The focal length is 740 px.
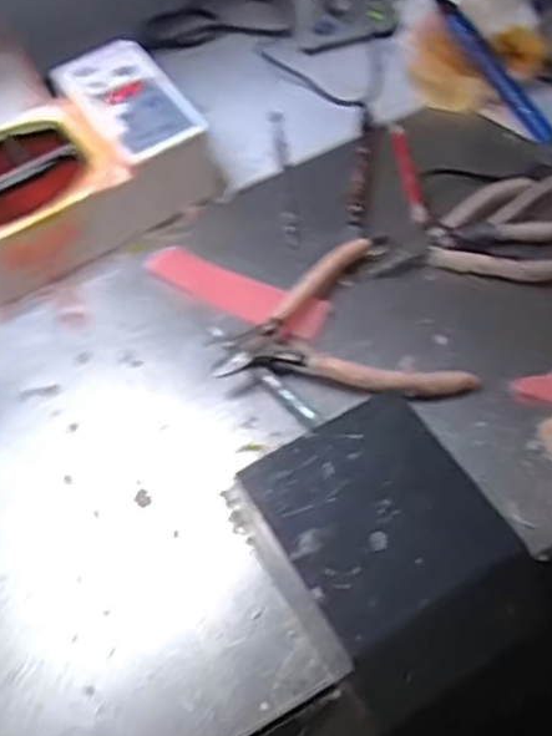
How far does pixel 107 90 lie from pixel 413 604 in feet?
1.351

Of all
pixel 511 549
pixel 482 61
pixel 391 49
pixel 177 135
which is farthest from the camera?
pixel 391 49

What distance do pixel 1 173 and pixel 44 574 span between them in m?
0.282

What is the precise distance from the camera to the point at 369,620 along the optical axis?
0.275 m

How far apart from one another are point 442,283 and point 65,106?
0.289 m

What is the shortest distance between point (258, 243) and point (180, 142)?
8.4cm

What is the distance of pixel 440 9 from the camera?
58.6cm

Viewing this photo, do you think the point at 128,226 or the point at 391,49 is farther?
the point at 391,49

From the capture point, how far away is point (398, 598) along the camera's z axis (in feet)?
0.919

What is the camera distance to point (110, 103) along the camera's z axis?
52.5 centimetres

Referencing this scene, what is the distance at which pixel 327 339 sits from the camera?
0.463 m

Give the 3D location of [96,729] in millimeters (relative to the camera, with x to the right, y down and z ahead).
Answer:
(-84, 169, 337)

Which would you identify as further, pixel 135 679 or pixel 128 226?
pixel 128 226

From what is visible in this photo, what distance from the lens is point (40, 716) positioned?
0.342 meters

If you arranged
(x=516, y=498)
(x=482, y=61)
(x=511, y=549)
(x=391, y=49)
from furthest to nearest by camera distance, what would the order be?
(x=391, y=49), (x=482, y=61), (x=516, y=498), (x=511, y=549)

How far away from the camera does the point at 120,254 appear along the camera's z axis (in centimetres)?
51.9

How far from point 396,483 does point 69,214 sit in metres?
0.307

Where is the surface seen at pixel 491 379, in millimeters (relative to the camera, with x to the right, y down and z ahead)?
(125, 7, 432)

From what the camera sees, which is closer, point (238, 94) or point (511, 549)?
point (511, 549)

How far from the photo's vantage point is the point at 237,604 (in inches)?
14.35

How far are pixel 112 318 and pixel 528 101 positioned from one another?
345 mm

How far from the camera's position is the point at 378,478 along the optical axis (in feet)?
1.012

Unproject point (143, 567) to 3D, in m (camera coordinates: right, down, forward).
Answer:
(-0.069, 0.104, 0.381)
